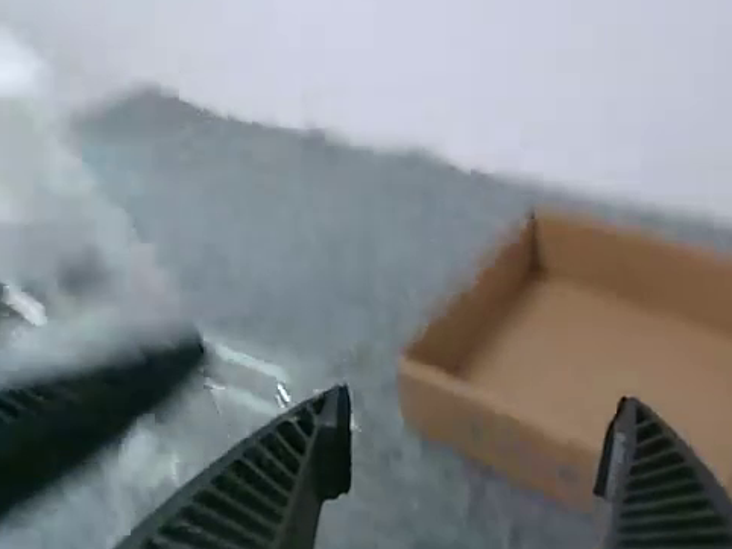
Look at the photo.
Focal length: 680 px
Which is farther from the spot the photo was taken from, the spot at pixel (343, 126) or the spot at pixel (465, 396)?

The spot at pixel (343, 126).

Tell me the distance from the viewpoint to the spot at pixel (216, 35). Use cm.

74 centimeters.

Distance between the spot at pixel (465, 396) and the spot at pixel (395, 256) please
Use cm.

22 centimeters.

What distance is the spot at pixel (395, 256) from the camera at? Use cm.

57 centimeters.

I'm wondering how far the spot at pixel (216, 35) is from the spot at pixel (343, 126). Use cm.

17 centimeters.

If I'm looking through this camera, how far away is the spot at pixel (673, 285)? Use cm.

44 centimeters.

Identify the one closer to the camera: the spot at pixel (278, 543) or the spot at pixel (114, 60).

The spot at pixel (278, 543).

